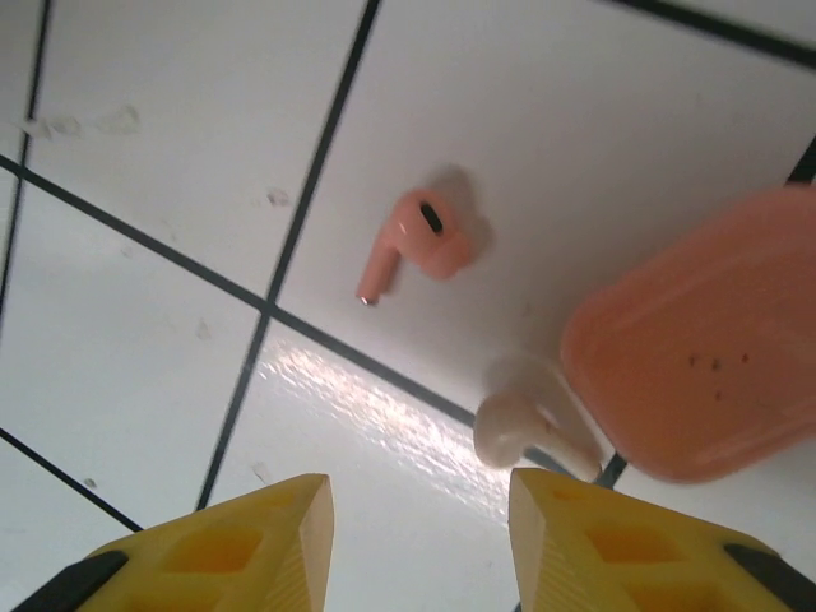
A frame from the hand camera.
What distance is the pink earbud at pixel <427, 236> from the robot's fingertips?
0.054 m.
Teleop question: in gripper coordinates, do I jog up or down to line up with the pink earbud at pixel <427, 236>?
Up.
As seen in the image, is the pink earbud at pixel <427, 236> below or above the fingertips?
Above.
